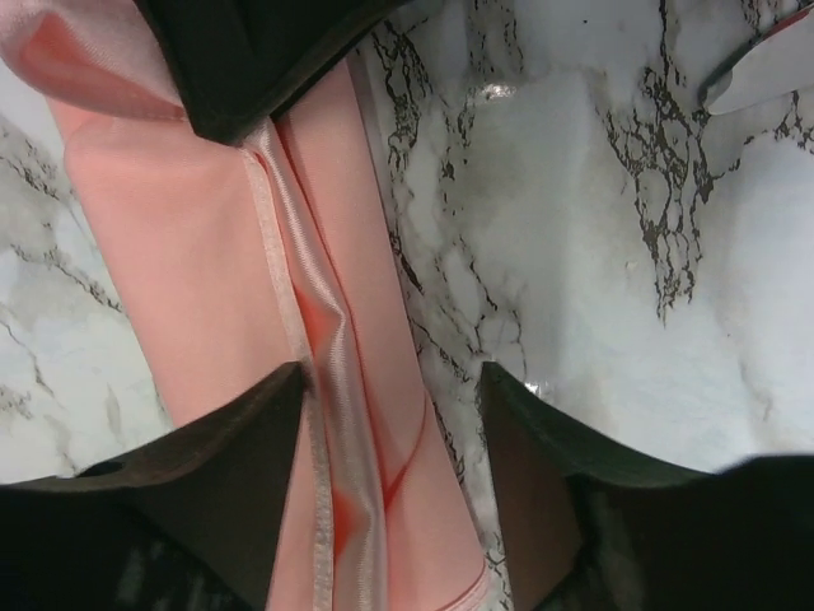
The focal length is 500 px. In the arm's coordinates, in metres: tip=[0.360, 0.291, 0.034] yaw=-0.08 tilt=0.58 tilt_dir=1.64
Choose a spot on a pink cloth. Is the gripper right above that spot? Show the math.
Pink cloth: at (249, 260)
Going straight down, the gripper lands at: (391, 371)
Error right in the picture: about -0.042 m
Error up in the picture: about 0.034 m
Picture right, in the arm's axes = (cos(yaw), sin(yaw)) = (cos(-0.08), sin(-0.08)) = (0.997, -0.080)
Picture up, in the arm's axes = (-sin(yaw), cos(yaw)) = (0.080, 0.997)
Move = error right * picture right + error up * picture up = -0.042 * (0.997, -0.080) + 0.034 * (0.080, 0.997) = (-0.039, 0.037) m
Target = tip + move = (0.360, 0.291) + (-0.039, 0.037) = (0.321, 0.328) m
Distance to move = sqrt((-0.039)^2 + 0.037^2) = 0.054 m
Lined up (within 0.02 m)? 0.054 >= 0.02, so no
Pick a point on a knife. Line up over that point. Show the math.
Knife: at (776, 66)
Going straight down, the gripper lands at: (391, 371)
Error right in the picture: about 0.101 m
Error up in the picture: about 0.083 m
Picture right, in the arm's axes = (cos(yaw), sin(yaw)) = (cos(-0.08), sin(-0.08)) = (0.997, -0.080)
Picture up, in the arm's axes = (-sin(yaw), cos(yaw)) = (0.080, 0.997)
Move = error right * picture right + error up * picture up = 0.101 * (0.997, -0.080) + 0.083 * (0.080, 0.997) = (0.107, 0.075) m
Target = tip + move = (0.360, 0.291) + (0.107, 0.075) = (0.467, 0.366) m
Distance to move = sqrt(0.107^2 + 0.075^2) = 0.131 m
Lined up already (within 0.02 m)? 0.131 >= 0.02, so no
